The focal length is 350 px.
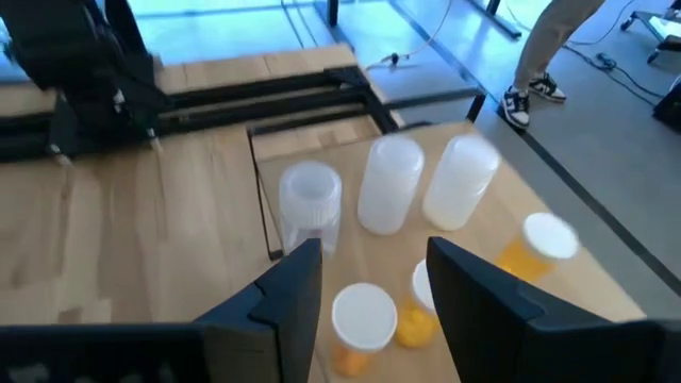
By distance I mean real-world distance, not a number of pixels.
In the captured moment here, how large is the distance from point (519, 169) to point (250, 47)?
1.764m

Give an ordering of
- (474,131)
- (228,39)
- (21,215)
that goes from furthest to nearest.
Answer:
(228,39), (21,215), (474,131)

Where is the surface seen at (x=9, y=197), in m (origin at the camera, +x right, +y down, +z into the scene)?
(-0.387, 0.007, 0.389)

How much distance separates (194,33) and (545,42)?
2.086 metres

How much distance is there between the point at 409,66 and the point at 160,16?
1727 millimetres

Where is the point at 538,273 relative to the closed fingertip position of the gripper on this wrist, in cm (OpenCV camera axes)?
(8.7, 2.3, 6.4)

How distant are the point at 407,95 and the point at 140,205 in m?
1.827

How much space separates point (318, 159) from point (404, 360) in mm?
151

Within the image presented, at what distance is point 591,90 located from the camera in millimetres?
2236

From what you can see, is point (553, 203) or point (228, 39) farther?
point (228, 39)

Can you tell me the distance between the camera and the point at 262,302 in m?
0.065

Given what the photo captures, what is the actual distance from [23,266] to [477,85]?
2.266 meters

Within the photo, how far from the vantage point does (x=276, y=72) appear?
1.931ft

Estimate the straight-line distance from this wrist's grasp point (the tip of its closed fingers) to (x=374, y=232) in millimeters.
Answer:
118

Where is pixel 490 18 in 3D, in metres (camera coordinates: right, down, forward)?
(1.161, -1.408, 2.785)

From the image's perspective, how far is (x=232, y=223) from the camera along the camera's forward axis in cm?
39.5

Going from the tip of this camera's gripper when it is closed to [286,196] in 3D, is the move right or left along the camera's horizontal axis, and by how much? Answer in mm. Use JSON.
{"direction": "left", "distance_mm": 41}

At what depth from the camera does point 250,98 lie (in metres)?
0.529

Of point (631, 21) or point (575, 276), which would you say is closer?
point (575, 276)

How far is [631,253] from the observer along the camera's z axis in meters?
1.467

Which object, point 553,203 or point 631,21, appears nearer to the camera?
point 553,203

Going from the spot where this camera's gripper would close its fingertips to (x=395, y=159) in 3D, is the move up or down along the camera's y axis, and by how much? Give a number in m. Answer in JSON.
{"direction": "up", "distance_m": 0.037}

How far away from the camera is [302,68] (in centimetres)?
60.5

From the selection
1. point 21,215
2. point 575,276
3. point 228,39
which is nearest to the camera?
point 575,276

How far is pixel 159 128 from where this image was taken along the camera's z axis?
45.7 cm

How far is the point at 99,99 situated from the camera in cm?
41.2

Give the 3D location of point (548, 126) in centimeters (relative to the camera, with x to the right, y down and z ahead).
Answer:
(115.4, -37.5, 196.4)
